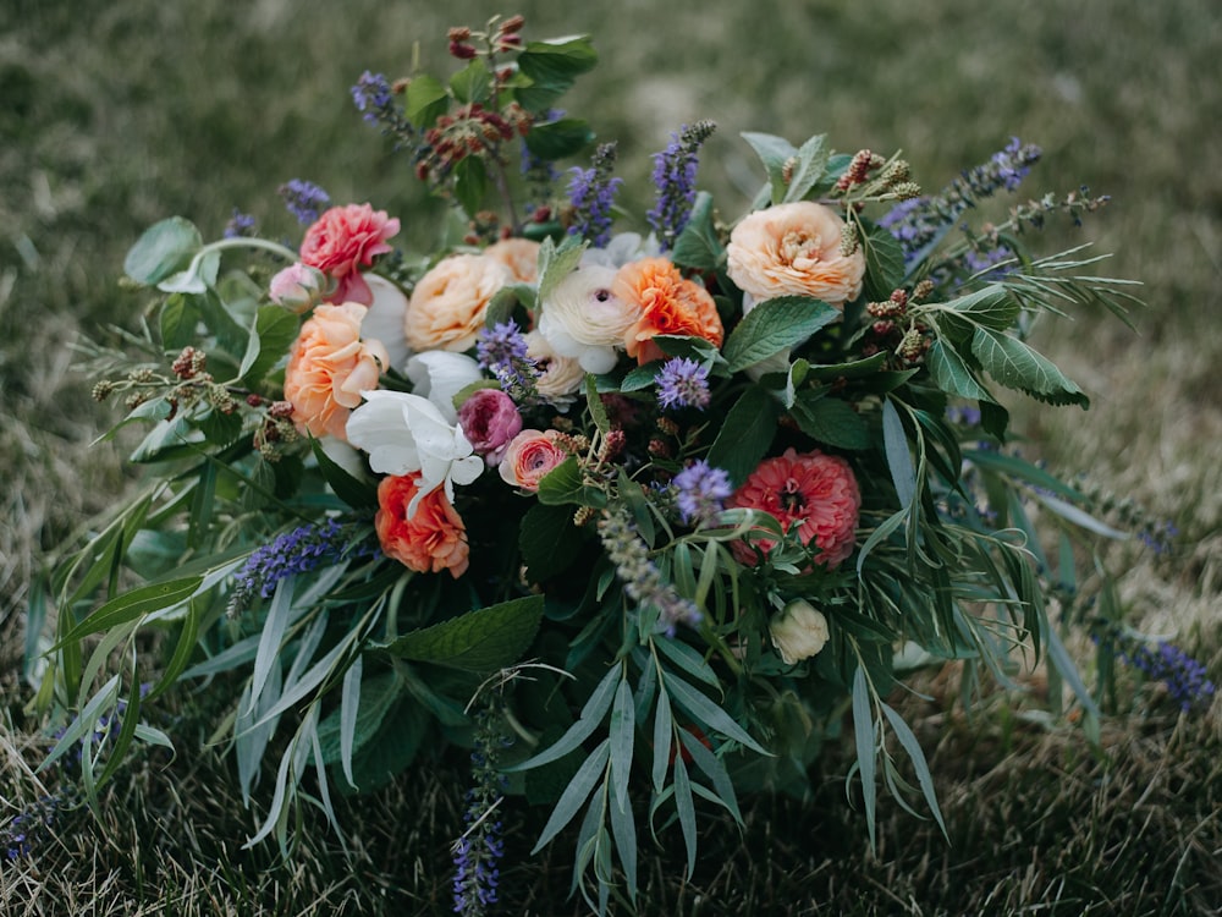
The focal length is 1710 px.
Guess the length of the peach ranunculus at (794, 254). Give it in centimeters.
6.5
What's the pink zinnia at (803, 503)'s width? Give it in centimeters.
5.8
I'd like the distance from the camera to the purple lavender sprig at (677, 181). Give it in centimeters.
86.0
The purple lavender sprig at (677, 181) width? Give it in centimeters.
2.1
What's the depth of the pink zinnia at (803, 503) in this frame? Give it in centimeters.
80.7
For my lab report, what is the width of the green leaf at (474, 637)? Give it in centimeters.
2.8
